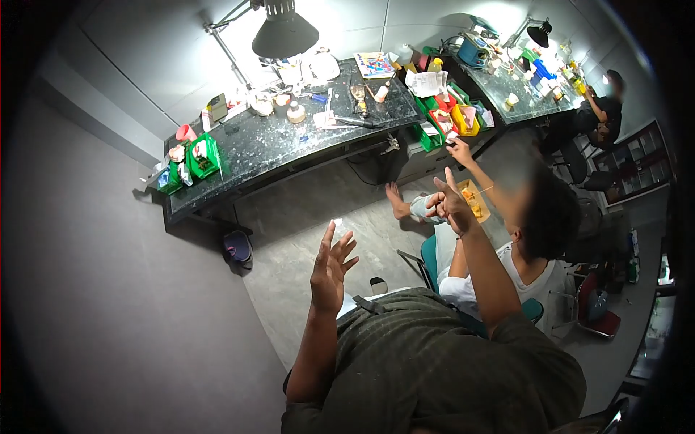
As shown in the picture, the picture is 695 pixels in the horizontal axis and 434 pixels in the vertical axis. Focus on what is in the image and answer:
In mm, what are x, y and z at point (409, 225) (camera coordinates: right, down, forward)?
(448, -22, 1482)

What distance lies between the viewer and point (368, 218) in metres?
1.46

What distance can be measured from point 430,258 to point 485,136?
2.518ft

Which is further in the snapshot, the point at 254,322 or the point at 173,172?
the point at 254,322

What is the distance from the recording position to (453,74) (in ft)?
5.15

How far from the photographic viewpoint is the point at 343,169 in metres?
1.50

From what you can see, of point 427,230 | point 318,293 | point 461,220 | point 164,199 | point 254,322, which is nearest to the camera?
point 318,293

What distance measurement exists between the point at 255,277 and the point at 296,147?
97.8 centimetres

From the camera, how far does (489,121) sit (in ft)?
2.95

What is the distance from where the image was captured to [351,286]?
146.7 centimetres

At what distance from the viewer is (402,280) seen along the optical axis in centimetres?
141.1

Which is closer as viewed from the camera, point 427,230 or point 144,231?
point 144,231

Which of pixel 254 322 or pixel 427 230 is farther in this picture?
pixel 427 230

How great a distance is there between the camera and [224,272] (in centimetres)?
123.9

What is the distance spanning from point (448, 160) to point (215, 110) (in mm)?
1320

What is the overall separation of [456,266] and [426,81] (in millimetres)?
858

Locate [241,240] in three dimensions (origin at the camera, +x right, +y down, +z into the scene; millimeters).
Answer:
(-593, 67, 1197)

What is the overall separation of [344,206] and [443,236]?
73.2 cm

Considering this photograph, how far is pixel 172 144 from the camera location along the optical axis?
0.79 m

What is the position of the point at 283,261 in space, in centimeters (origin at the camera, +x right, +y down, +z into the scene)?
(-39.9, 21.7, 141.8)

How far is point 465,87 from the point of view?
1.64 metres

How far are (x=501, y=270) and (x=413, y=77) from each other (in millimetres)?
934

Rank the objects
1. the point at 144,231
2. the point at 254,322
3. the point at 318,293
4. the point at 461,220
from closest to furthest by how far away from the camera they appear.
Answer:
1. the point at 318,293
2. the point at 461,220
3. the point at 144,231
4. the point at 254,322
